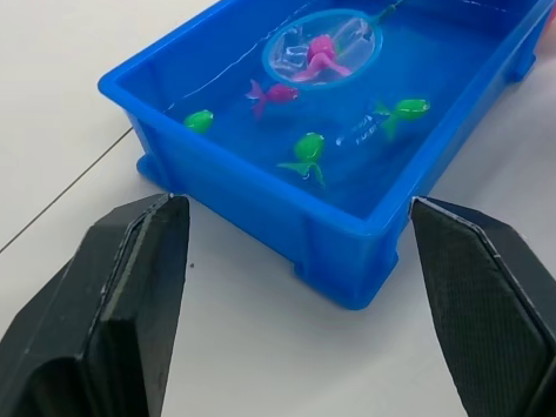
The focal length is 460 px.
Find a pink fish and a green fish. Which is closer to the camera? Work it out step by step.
Pink fish: pixel (281, 93), depth ≈ 29.3 cm
Green fish: pixel (309, 148), depth ≈ 26.4 cm
Comparison: 26.4 < 29.3
Closer: green fish
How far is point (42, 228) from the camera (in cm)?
25.6
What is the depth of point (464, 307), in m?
0.074
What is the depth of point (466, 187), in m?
0.256
